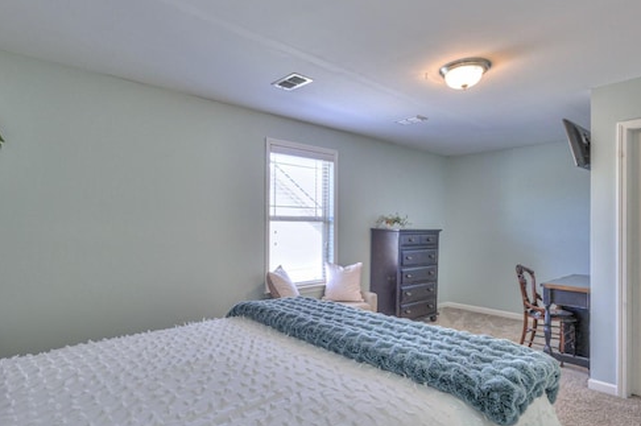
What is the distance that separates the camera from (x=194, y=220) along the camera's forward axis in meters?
3.38

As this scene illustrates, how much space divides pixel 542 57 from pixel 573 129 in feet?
2.97

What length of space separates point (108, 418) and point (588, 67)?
3.53 metres

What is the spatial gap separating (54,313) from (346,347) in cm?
225

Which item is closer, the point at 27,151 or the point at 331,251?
the point at 27,151

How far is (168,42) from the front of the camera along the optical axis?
2.44 metres

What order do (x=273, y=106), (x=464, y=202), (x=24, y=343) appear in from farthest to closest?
(x=464, y=202) → (x=273, y=106) → (x=24, y=343)

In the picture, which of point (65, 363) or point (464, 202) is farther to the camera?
point (464, 202)

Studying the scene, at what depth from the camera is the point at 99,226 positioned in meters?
2.86

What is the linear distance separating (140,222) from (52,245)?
0.63 meters

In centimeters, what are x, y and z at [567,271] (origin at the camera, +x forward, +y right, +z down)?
(503, 327, 78)

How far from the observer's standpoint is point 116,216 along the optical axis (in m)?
2.94

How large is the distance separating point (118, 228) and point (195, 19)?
170 centimetres

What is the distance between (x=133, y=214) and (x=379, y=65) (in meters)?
2.24

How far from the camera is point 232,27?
2273 millimetres

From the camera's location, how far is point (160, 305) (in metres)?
3.14

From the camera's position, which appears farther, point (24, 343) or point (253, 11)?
point (24, 343)

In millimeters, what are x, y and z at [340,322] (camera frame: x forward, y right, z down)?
(1986, 107, 585)

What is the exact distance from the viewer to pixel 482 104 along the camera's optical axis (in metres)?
3.69

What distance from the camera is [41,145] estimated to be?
2.63 meters

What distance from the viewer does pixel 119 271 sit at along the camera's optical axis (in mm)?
2936

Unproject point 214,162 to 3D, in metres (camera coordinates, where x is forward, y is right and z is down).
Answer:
(3.53, -1.00, -0.47)

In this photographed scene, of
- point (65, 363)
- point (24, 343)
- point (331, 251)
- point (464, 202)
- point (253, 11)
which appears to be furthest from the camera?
point (464, 202)
